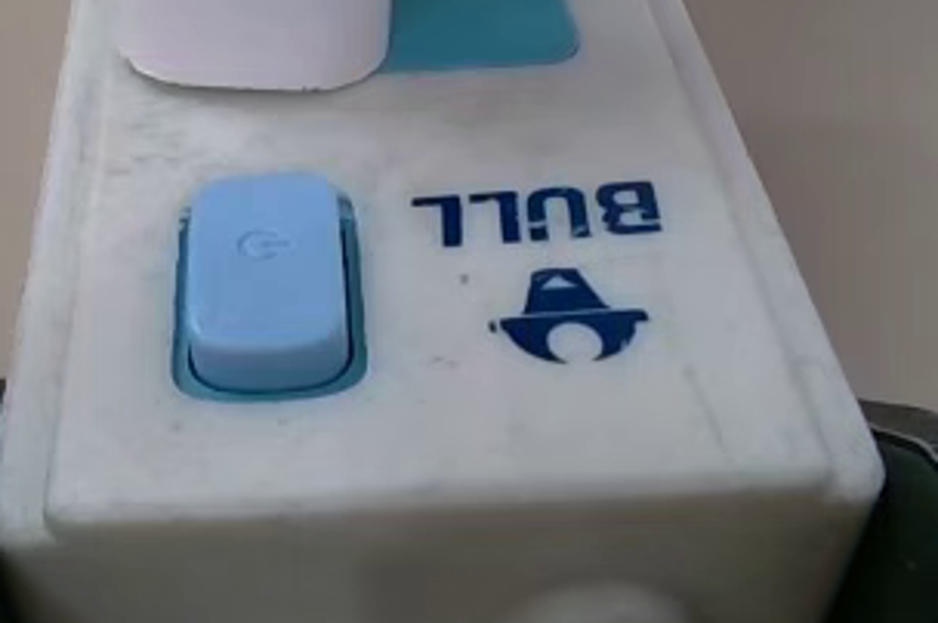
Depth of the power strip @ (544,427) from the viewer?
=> 7.4 centimetres
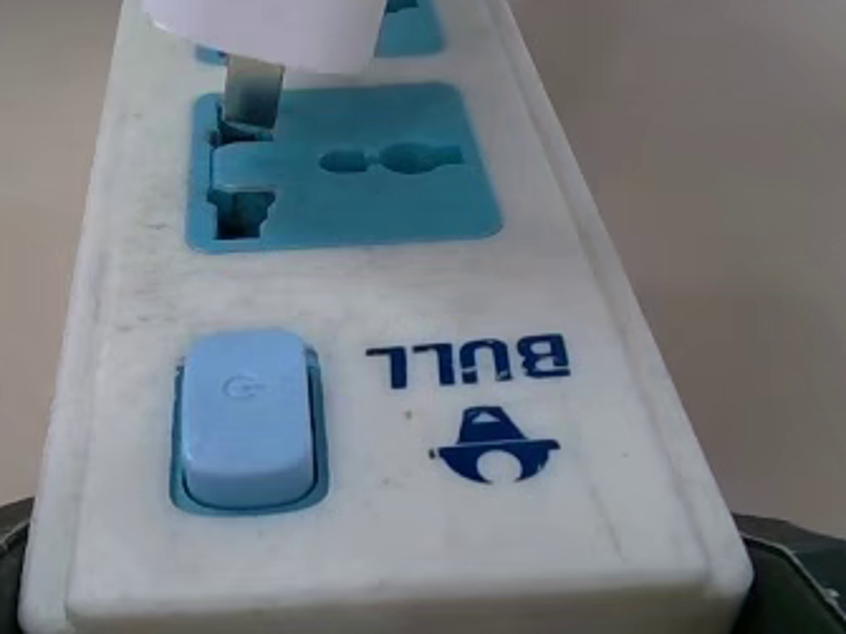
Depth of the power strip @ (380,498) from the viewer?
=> 7.6 centimetres
